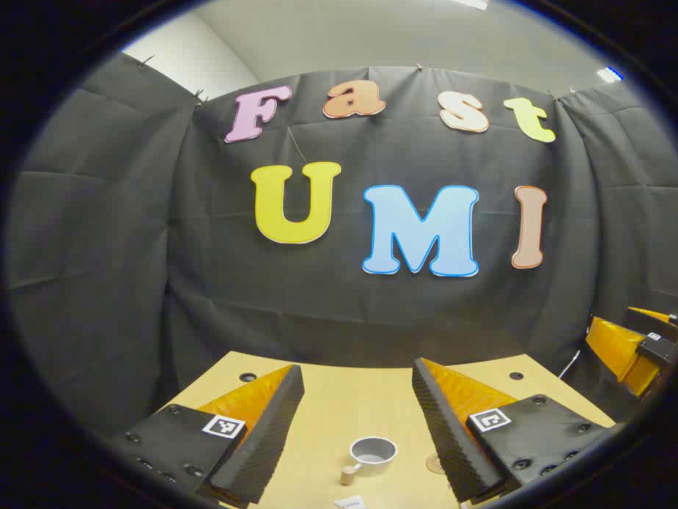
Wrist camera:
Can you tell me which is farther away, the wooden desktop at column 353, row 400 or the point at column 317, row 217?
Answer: point at column 317, row 217
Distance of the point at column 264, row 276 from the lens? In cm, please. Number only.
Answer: 82.9
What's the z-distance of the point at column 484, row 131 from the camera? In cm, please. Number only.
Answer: 74.5
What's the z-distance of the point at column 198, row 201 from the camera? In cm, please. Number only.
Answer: 86.8
